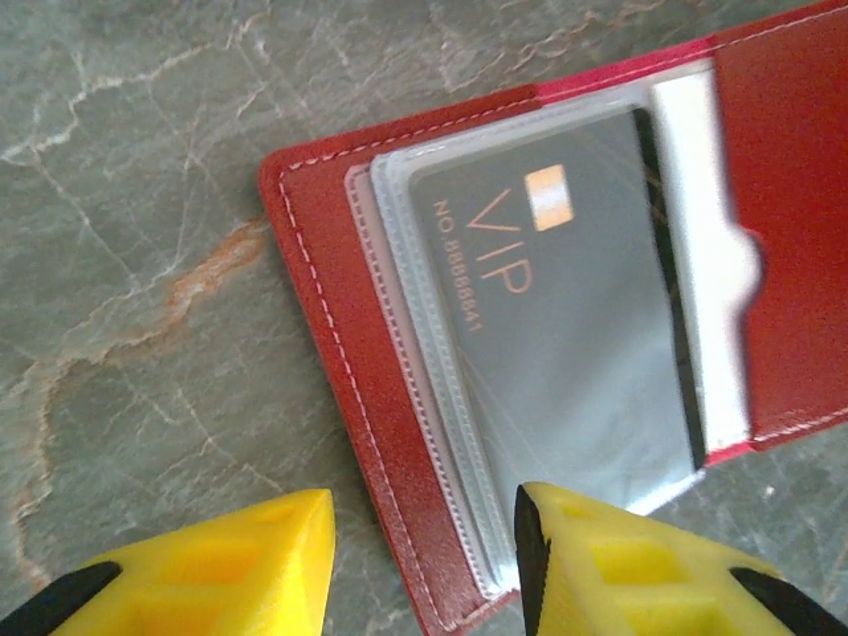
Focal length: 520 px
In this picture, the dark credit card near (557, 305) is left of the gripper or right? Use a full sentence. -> Horizontally, the dark credit card near (557, 305) is offset from the gripper to the right.
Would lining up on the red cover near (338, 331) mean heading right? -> No.
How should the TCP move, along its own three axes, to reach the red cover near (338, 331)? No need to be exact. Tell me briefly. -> Move 1 in left, 1 in up and 1 in forward.
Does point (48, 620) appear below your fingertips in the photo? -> Yes.
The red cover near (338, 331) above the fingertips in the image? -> Yes.
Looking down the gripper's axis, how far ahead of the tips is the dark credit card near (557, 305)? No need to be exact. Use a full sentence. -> For the fingertips to be even with the dark credit card near (557, 305), the arm must advance 1 in.
